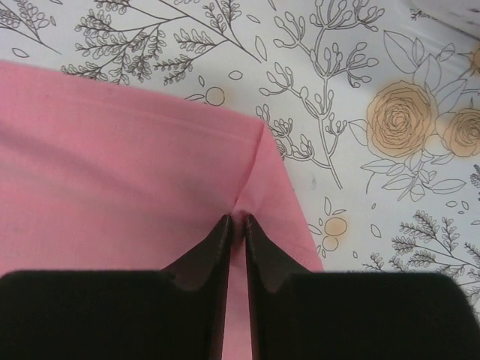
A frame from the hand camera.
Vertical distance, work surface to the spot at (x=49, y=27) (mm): 0
